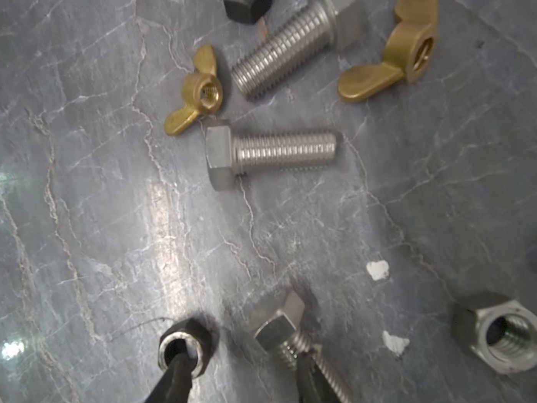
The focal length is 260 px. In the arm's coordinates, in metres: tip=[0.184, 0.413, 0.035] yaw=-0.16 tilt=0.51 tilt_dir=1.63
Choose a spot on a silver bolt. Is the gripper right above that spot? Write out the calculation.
Silver bolt: pixel (281, 328)
Going straight down, the gripper lands at: (243, 342)
Offset right in the image ~ 0.016 m
Offset up in the image ~ 0.015 m
Image right, in the arm's axes = (cos(yaw), sin(yaw)) = (cos(-0.16), sin(-0.16)) = (0.987, -0.159)
Image up, in the arm's axes = (-sin(yaw), cos(yaw)) = (0.159, 0.987)
Move = offset right * image right + offset up * image up = 0.016 * (0.987, -0.159) + 0.015 * (0.159, 0.987) = (0.018, 0.012) m
Target = tip + move = (0.184, 0.413) + (0.018, 0.012) = (0.202, 0.425) m
Distance to move = sqrt(0.018**2 + 0.012**2) = 0.022 m
Lined up (within 0.02 m)? 0.022 >= 0.02, so no
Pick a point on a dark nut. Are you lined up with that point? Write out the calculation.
Dark nut: pixel (183, 346)
Going straight down, the gripper lands at: (243, 342)
Offset right in the image ~ -0.028 m
Offset up in the image ~ -0.001 m
Image right, in the arm's axes = (cos(yaw), sin(yaw)) = (cos(-0.16), sin(-0.16)) = (0.987, -0.159)
Image up, in the arm's axes = (-sin(yaw), cos(yaw)) = (0.159, 0.987)
Move = offset right * image right + offset up * image up = -0.028 * (0.987, -0.159) + (-0.001) * (0.159, 0.987) = (-0.028, 0.003) m
Target = tip + move = (0.184, 0.413) + (-0.028, 0.003) = (0.156, 0.416) m
Distance to move = sqrt((-0.028)**2 + 0.003**2) = 0.028 m
Lined up (within 0.02 m)? 0.028 >= 0.02, so no
